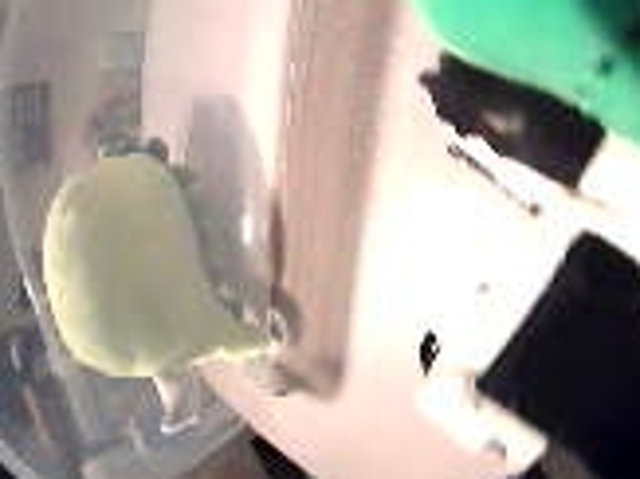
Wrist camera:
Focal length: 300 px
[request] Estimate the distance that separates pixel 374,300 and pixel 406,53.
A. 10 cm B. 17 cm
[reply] A
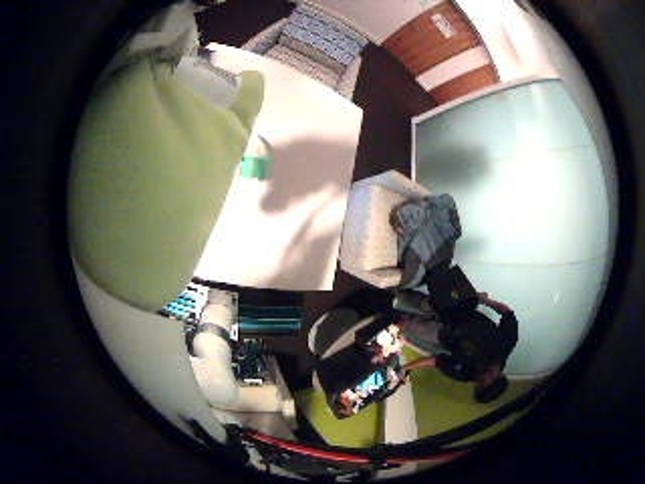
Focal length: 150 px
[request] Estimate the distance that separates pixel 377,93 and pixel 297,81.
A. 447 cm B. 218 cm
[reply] B
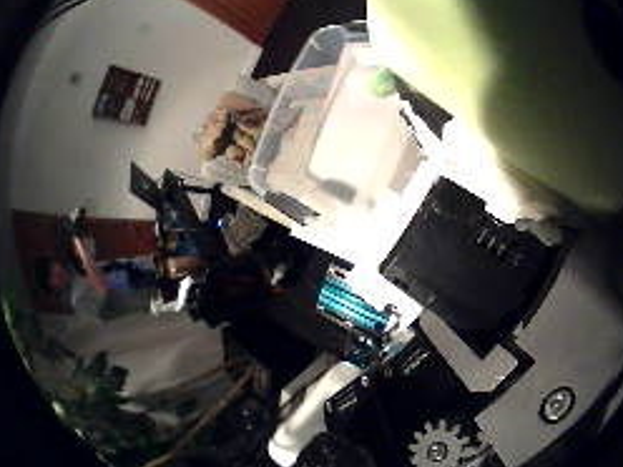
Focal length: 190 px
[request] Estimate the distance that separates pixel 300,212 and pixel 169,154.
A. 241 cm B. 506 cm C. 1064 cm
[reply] A
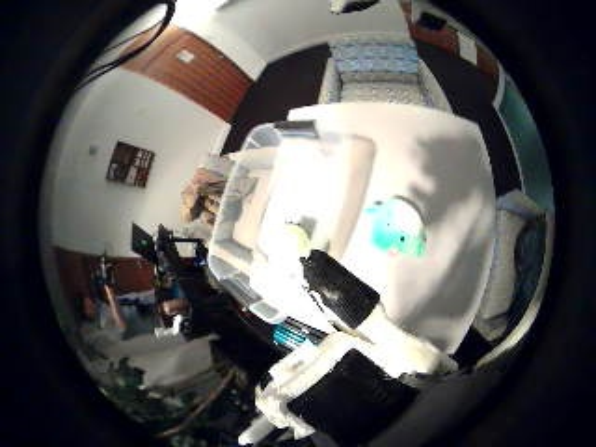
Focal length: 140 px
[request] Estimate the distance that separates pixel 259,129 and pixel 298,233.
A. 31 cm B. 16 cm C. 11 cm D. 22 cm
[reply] A
